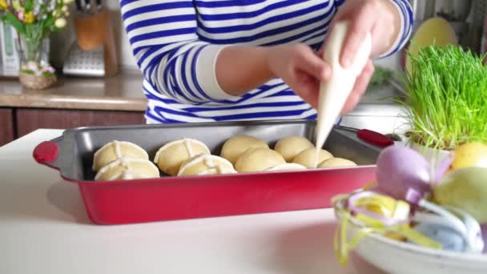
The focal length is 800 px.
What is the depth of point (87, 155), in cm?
103.0
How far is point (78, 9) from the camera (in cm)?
213.1
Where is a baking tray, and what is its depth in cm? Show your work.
Position in the image: (204, 187)
Edge pixels: (41, 163), (372, 173)
Size in the image = √((372 - 41)² + (173 - 163)²) = 331 px
Physical size ≈ 37.2 cm
Distance = focal length · physical size / size in the image = 800 · 37.2 / 331 = 89.9 cm
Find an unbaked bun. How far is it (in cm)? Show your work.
Position in the image: (127, 170)
Edge pixels: (96, 174), (156, 167)
Size in the image = √((156 - 96)² + (174 - 167)²) = 60 px
Physical size ≈ 6.9 cm
Distance = focal length · physical size / size in the image = 800 · 6.9 / 60 = 92.0 cm
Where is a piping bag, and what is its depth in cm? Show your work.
Position in the image: (337, 80)
Edge pixels: (315, 165), (348, 22)
Size in the image = √((348 - 315)² + (165 - 22)²) = 147 px
Physical size ≈ 16.4 cm
Distance = focal length · physical size / size in the image = 800 · 16.4 / 147 = 89.3 cm
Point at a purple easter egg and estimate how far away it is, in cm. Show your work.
Position in the image: (403, 173)
Edge pixels: (381, 152), (423, 193)
Size in the image = √((423 - 381)² + (193 - 152)²) = 59 px
Physical size ≈ 5.6 cm
Distance = focal length · physical size / size in the image = 800 · 5.6 / 59 = 75.9 cm
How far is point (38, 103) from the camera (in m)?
1.801
